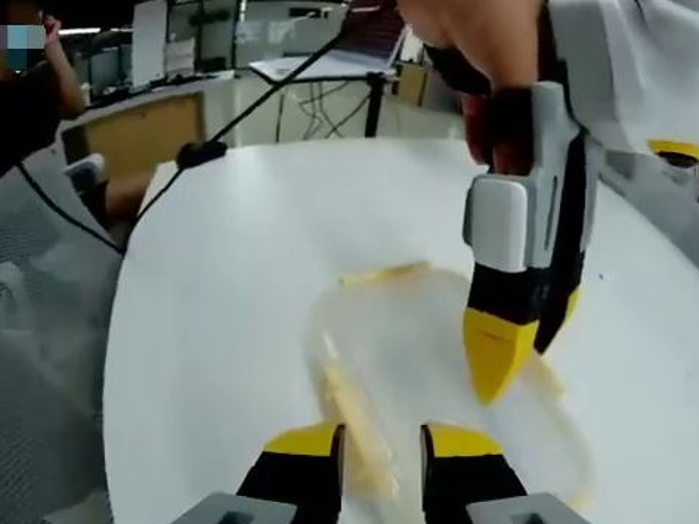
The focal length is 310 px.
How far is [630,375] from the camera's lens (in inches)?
8.44

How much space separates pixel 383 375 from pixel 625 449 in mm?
237

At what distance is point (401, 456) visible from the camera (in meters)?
0.170

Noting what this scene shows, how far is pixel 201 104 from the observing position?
1.532 meters

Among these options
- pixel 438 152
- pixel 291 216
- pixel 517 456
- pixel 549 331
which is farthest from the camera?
pixel 438 152

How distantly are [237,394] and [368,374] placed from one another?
9.7 cm

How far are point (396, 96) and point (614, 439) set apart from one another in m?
5.428

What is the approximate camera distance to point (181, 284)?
27.3 cm

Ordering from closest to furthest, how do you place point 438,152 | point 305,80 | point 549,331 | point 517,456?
point 549,331 < point 517,456 < point 305,80 < point 438,152

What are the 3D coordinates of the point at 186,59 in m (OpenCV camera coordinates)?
(-2.413, -2.963, 3.389)

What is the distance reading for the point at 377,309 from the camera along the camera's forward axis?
0.267 m

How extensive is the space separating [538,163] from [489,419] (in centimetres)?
18.6

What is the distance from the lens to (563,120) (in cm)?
8.1

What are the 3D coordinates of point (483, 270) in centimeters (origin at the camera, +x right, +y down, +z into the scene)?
(5.2, 0.3, 11.4)

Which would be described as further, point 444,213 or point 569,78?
point 444,213

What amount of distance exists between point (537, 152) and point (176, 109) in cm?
189.6

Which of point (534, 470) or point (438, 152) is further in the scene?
point (438, 152)

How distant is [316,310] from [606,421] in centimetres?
28.3

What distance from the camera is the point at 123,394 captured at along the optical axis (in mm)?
179

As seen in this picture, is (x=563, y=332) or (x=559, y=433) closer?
(x=559, y=433)

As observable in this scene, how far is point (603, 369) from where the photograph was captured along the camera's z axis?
0.222m

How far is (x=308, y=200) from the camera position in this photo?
40.4 cm

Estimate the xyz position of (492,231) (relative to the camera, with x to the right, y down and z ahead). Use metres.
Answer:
(0.049, -0.011, 0.100)
